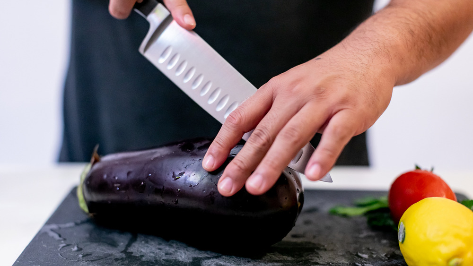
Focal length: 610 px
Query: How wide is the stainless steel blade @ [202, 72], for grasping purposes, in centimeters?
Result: Roughly 4.5 centimeters
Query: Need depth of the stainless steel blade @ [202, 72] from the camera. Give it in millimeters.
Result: Roughly 534 millimeters
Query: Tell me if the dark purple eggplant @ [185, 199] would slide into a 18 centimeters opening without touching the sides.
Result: Yep
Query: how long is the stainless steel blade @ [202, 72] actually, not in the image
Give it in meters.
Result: Roughly 0.217 meters
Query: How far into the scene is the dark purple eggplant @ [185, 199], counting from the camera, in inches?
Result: Roughly 19.3 inches
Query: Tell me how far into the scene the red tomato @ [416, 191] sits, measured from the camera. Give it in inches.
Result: Roughly 20.5 inches
